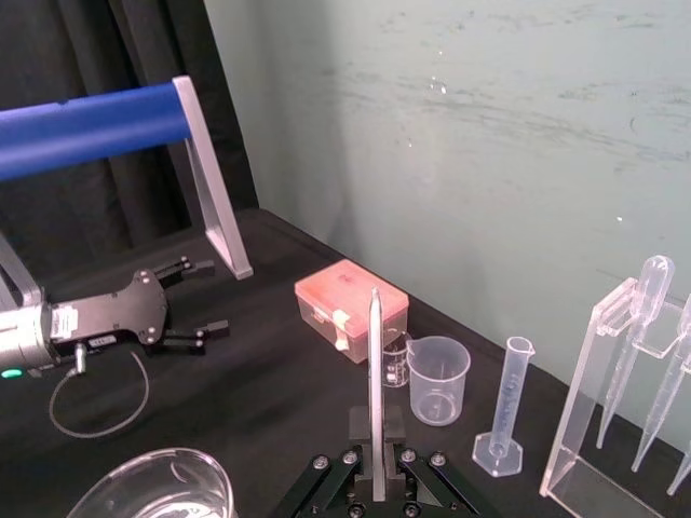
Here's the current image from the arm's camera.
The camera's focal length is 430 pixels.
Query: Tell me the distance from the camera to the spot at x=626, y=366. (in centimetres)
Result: 25.5 cm
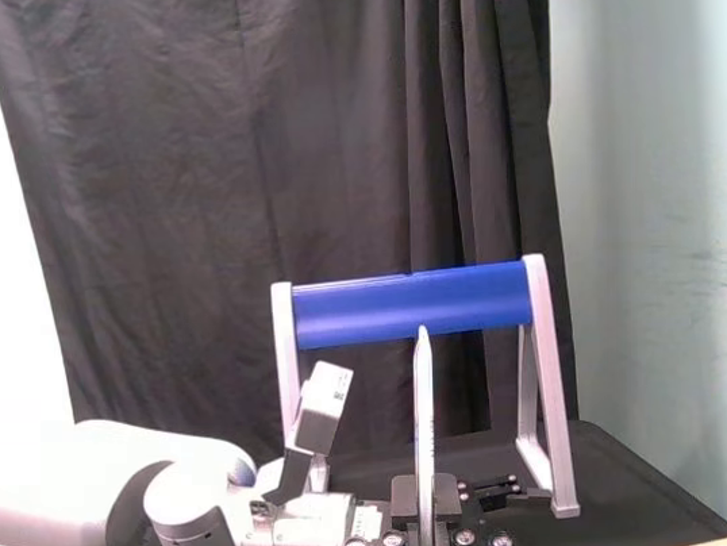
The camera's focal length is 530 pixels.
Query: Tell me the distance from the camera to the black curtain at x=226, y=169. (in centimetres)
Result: 131.3 cm
